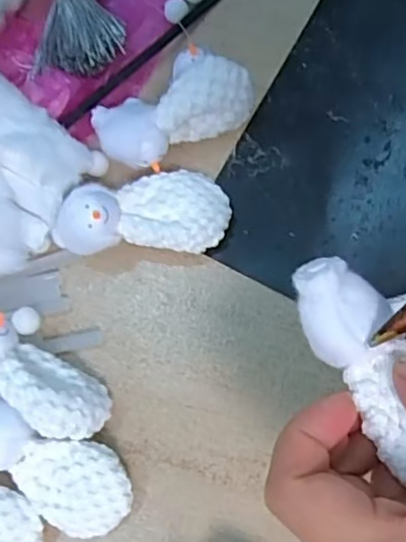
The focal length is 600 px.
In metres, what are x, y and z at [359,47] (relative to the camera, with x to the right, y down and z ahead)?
(0.090, -0.127, 0.344)

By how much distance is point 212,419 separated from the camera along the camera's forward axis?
0.295 meters

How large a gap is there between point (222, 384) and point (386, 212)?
0.412 feet

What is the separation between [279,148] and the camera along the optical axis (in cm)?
33.0

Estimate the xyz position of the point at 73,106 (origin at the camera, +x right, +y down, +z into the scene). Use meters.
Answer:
(-0.068, -0.086, 0.334)

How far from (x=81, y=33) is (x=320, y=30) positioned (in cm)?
13.3

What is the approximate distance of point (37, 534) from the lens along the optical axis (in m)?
0.278

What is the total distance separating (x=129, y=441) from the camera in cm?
29.7

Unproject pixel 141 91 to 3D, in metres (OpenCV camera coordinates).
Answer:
(-0.033, -0.100, 0.352)

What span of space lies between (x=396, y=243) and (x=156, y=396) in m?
0.147

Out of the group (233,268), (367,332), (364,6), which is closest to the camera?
(367,332)

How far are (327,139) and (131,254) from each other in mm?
123

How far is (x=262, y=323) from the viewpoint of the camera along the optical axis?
30.6 cm

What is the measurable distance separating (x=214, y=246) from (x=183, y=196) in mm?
30

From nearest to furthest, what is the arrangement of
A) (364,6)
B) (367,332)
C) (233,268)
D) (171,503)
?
1. (367,332)
2. (171,503)
3. (233,268)
4. (364,6)

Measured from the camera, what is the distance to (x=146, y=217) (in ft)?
1.013

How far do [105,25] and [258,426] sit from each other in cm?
22.7

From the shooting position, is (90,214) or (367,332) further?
(90,214)

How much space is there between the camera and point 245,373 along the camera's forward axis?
0.299 meters

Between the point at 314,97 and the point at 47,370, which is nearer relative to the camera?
the point at 47,370

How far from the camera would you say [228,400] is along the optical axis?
0.974 ft

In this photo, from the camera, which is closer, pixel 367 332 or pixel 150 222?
pixel 367 332

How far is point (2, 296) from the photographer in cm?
32.3
